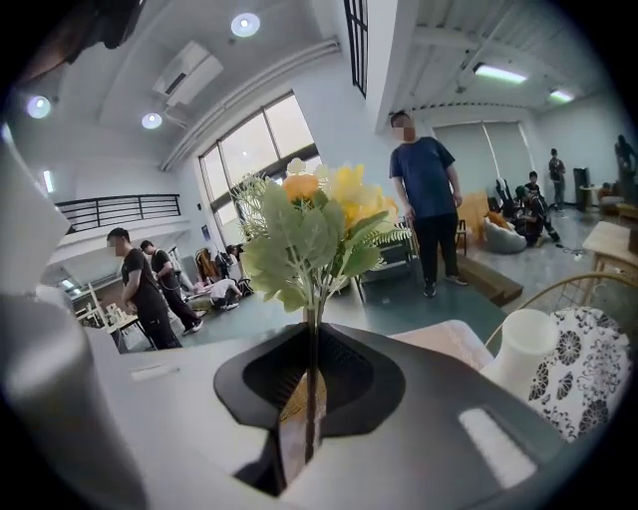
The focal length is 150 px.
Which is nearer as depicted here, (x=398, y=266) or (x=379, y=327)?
(x=379, y=327)

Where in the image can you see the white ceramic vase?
(525,354)

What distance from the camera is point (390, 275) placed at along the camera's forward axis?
173.9 cm

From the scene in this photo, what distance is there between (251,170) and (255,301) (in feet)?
8.570

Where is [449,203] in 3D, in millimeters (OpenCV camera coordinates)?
(1045, -392, 988)

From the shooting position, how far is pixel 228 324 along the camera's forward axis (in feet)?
6.391

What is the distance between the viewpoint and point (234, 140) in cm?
264.5

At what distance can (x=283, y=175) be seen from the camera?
2.734 meters

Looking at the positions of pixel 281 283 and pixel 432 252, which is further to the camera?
pixel 432 252

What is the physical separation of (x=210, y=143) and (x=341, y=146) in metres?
3.026

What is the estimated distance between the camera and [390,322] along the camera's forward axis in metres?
1.151

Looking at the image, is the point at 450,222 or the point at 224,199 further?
the point at 224,199

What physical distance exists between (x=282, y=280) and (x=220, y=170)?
4.057 metres

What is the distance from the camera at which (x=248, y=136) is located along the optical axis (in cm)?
258.3

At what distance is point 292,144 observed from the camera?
2528mm

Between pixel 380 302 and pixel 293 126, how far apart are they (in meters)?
3.298

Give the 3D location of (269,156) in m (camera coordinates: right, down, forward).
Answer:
(-1.035, -1.905, 2.662)

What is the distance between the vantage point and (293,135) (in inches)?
97.13
